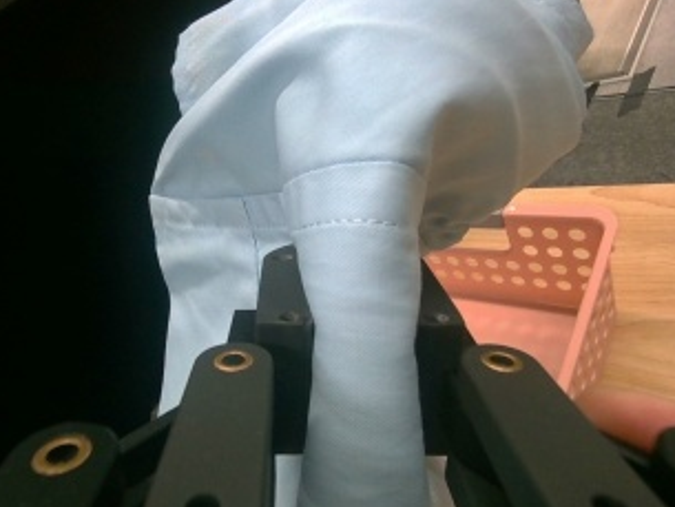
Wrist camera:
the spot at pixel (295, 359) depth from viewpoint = 8 cm
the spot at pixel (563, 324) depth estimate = 33 cm
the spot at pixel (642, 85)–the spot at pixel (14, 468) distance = 180 cm
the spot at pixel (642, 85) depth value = 150 cm
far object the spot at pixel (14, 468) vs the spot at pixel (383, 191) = The spot at pixel (383, 191)
